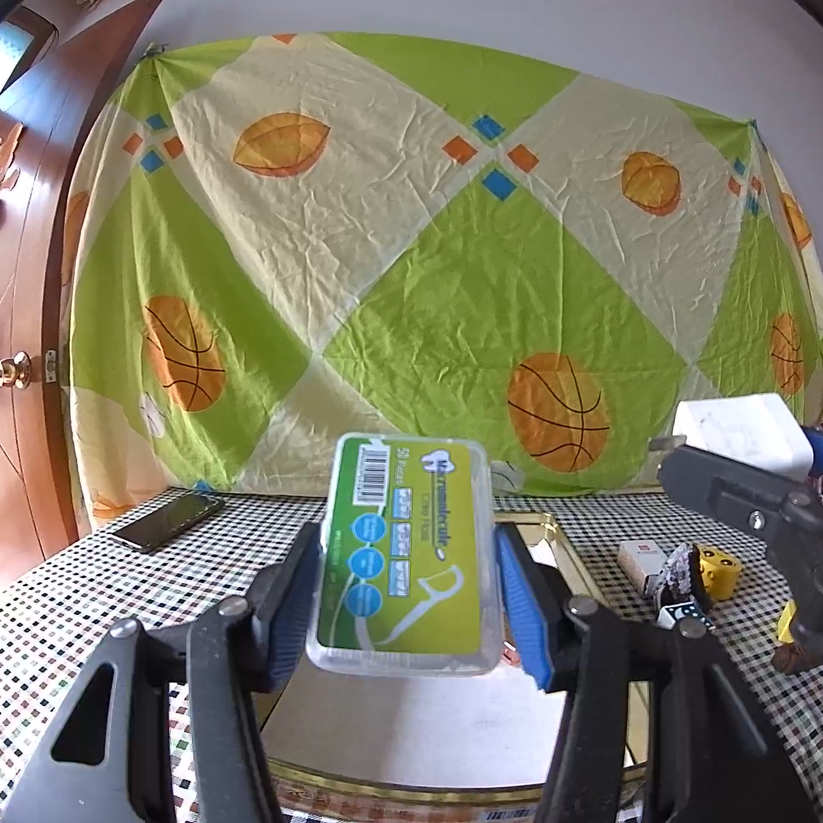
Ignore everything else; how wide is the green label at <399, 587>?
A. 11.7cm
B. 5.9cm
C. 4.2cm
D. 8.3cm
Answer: C
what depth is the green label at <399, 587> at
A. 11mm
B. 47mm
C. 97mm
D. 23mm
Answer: C
